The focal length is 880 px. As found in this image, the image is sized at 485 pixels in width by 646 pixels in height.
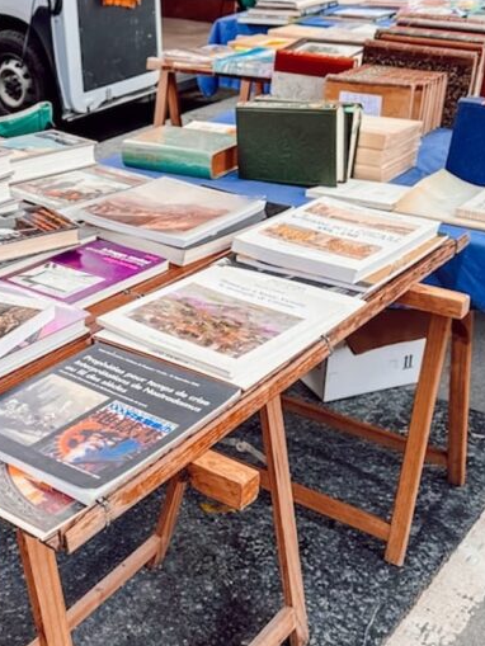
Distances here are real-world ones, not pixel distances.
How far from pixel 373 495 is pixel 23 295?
1.38 meters

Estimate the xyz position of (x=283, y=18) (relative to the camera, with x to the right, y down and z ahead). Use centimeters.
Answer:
(20, -149, 431)

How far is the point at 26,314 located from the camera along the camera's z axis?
4.87 ft

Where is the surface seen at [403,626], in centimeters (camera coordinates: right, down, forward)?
(37, 71, 214)

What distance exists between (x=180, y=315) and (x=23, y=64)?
424 cm

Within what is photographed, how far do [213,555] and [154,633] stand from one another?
12.5 inches

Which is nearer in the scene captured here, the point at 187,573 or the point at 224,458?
the point at 224,458

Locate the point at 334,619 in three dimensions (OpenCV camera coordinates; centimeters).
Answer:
(22, 71, 215)

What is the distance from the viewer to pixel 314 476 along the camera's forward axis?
105 inches

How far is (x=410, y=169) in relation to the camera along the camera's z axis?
8.55ft

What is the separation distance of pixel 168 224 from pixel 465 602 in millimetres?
1178

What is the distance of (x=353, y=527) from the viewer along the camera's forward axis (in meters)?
2.41

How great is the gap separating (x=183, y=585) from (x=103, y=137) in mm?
4146

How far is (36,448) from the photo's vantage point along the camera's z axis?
48.6 inches

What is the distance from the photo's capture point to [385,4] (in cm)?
456

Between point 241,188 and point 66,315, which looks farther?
point 241,188

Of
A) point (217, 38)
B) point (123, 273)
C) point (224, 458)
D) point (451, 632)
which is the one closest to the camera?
point (224, 458)

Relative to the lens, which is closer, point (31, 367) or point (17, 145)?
point (31, 367)

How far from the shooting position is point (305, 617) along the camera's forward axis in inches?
80.5

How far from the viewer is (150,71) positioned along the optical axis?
5757 mm

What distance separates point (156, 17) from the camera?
5.64 meters

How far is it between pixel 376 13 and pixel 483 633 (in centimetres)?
307

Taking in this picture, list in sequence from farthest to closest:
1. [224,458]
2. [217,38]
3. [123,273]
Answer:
[217,38]
[123,273]
[224,458]
